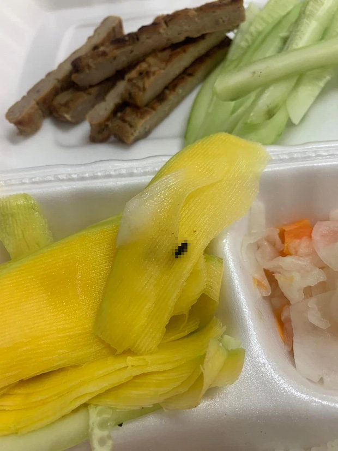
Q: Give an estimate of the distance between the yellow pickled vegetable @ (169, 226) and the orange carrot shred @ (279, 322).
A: 60 mm.
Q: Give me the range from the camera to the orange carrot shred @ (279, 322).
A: 190 mm.
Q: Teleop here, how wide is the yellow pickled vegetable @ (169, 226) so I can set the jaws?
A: 26 mm.
